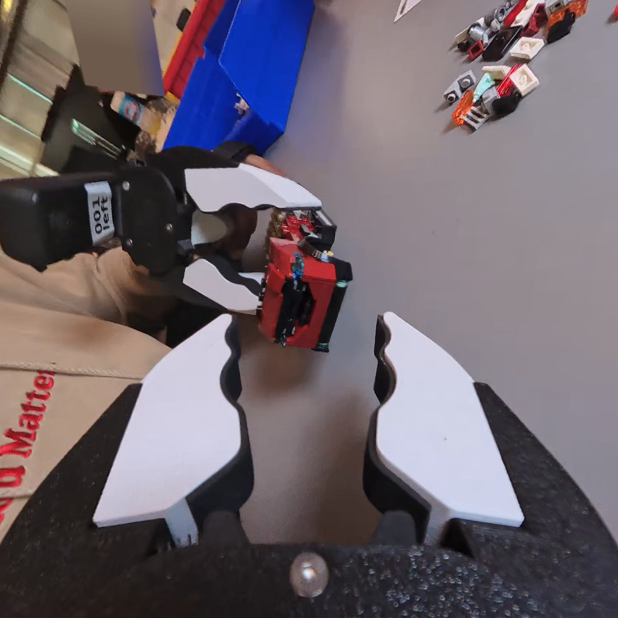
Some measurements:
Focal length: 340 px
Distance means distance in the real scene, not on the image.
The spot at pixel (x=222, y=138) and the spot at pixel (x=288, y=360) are 0.517 meters apart.
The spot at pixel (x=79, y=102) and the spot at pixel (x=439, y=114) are 4.908 meters apart.
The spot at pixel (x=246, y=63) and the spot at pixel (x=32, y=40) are 6.830 meters apart.
